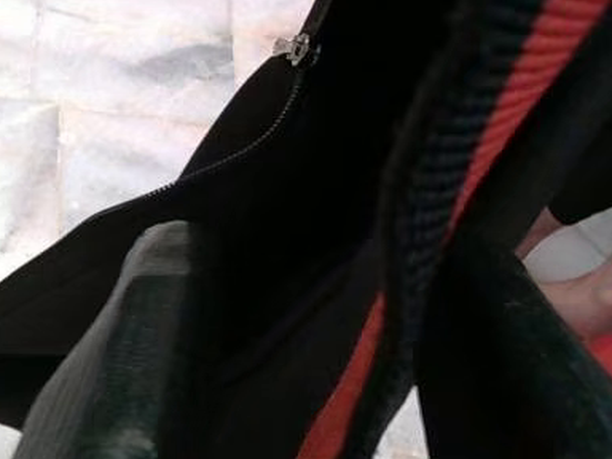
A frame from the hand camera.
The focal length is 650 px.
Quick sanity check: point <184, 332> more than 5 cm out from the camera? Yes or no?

Yes

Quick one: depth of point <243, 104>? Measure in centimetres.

Roughly 12.9 cm

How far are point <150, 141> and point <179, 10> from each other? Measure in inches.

Roughly 10.7 in

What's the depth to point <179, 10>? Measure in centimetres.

Roughly 101.4 cm

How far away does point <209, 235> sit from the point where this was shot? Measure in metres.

Roughly 0.099 m

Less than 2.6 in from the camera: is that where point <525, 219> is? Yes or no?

No

